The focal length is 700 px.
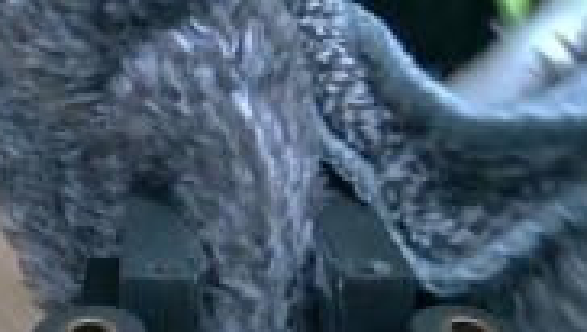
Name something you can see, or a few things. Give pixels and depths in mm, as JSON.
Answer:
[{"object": "grey cloth", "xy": [143, 33], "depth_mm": 94}]

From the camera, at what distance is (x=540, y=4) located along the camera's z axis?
0.349 ft

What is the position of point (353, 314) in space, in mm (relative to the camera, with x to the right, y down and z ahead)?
(6, 16, 79)

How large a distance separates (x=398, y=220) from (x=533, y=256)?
17mm

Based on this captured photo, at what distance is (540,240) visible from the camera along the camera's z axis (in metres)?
0.092

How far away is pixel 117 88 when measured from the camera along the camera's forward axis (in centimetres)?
9.3

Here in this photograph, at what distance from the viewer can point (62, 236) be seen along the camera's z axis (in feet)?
0.337

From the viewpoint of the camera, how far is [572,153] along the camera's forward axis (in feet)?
0.305

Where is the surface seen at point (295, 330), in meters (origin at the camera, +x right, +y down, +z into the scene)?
(0.000, 0.020, 0.084)

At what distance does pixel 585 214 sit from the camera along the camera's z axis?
90 millimetres

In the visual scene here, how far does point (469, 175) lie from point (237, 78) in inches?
1.30

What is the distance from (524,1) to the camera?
0.108 m

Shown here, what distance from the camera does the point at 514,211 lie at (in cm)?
9.5

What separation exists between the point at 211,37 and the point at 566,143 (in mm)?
46

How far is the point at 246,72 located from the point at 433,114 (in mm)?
25
